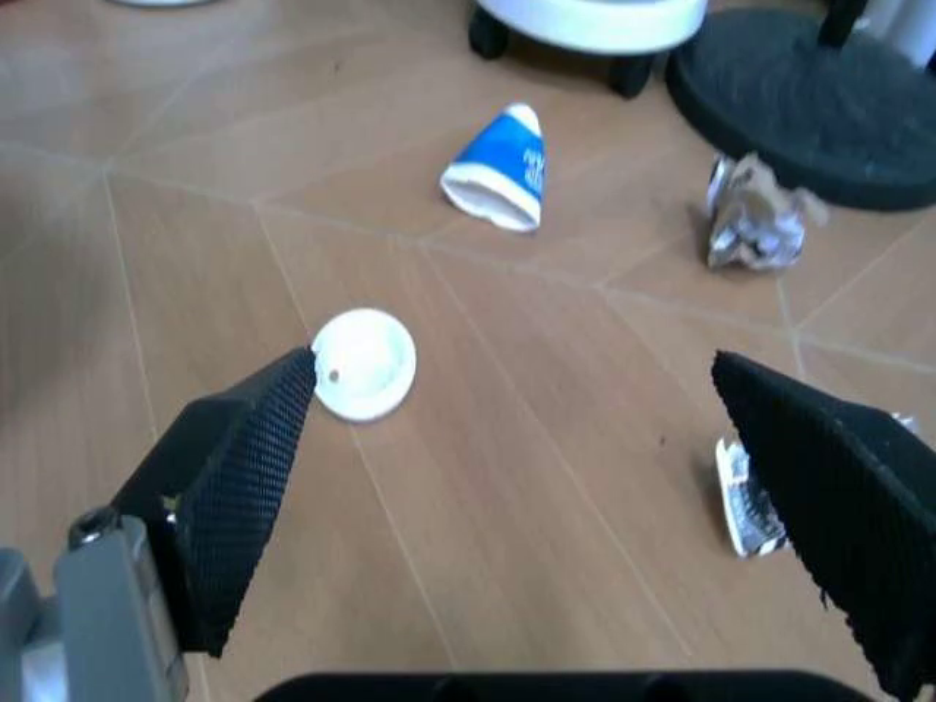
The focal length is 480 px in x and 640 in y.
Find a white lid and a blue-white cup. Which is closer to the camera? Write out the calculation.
White lid: at (364, 367), depth ≈ 43.8 cm
Blue-white cup: at (502, 167), depth ≈ 54.2 cm
Depths: 43.8 < 54.2
Closer to the camera: white lid
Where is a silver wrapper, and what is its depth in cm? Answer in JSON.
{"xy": [748, 497], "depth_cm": 37.3}
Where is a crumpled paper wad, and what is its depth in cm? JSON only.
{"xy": [753, 218], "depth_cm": 49.0}
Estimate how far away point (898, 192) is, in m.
0.597
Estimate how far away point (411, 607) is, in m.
0.344
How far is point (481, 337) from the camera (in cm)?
47.5
